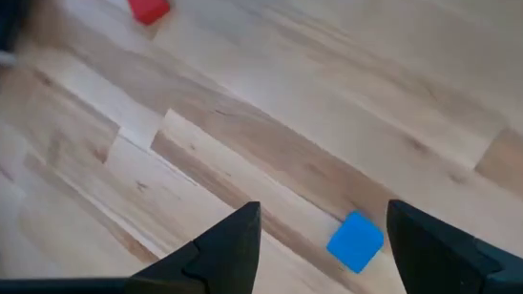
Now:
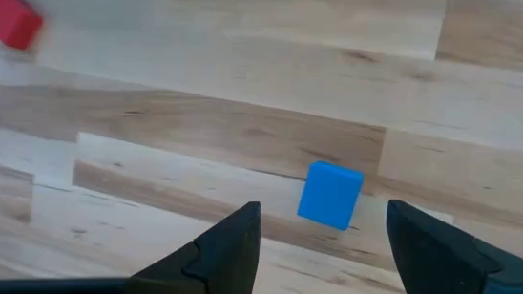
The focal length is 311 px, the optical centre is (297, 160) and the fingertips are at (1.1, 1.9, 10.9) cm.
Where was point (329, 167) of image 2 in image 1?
[363, 221]
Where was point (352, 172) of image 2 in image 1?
[379, 232]
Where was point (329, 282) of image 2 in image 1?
out of view
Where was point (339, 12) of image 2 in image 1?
[412, 105]
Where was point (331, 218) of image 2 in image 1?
[351, 261]
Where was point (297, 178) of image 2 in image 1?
[335, 218]
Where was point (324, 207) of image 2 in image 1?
[349, 251]
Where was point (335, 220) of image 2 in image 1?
[353, 263]
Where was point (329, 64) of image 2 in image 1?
[390, 141]
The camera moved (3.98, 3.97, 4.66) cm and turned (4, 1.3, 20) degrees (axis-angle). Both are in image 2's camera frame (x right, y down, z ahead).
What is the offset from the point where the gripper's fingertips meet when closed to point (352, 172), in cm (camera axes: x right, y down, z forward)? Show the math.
Same point in image 1: (379, 232)
Lens distortion: small
Corrected for the turn = (379, 232) rotated by (-4, -1.3, -20) degrees = (396, 223)
Disparity in y = 223 - 172 = 51 px
Pixels from centre = 223 - 160 = 63 px
Depth = (focal length × move down - pixels from centre × move ahead) / disparity = (311 × 3.97 - 63 × 4.66) / 51 = (1234.67 - 293.58) / 51 = 941.09 / 51 = 18.5 cm
Right of the camera = (x - centre x) × depth / focal length = (352 - 297) × 18.5 / 311 = 3.3 cm
Down from the camera = (y - centre y) × depth / focal length = (172 - 160) × 18.5 / 311 = 0.7 cm
Offset = (right, down, depth) - fingertips = (3.3, 0.7, 18.5) - (1.1, 1.9, 10.9) = (2.2, -1.2, 7.6) cm
Is that point where the fingertips would close? no
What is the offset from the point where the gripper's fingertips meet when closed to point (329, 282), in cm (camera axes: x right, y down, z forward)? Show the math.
Same point in image 1: out of view, so can't triangulate
Estimated depth ≈ 20.7 cm
Right of the camera = (x - centre x) × depth / focal length = (329 - 297) × 20.7 / 311 = 2.1 cm
Down from the camera = (y - centre y) × depth / focal length = (282 - 160) × 20.7 / 311 = 8.1 cm
Offset = (right, down, depth) - fingertips = (2.1, 8.1, 20.7) - (1.1, 1.9, 10.9) = (1.0, 6.2, 9.8) cm
Is that point where the fingertips would close? no
